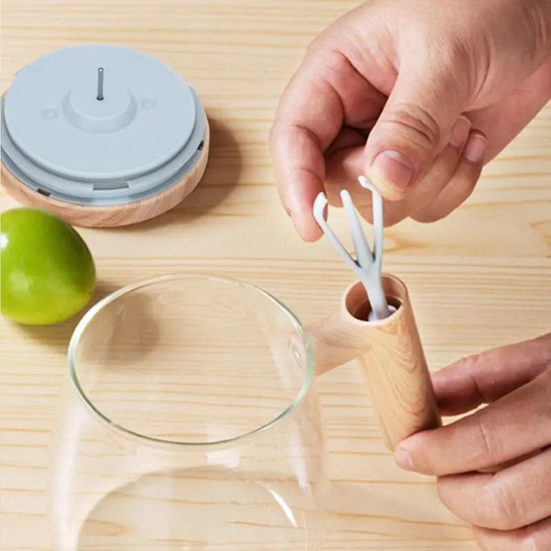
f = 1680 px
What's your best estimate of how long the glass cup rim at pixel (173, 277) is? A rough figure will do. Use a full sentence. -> In real life, the glass cup rim at pixel (173, 277) is about 8 centimeters long.
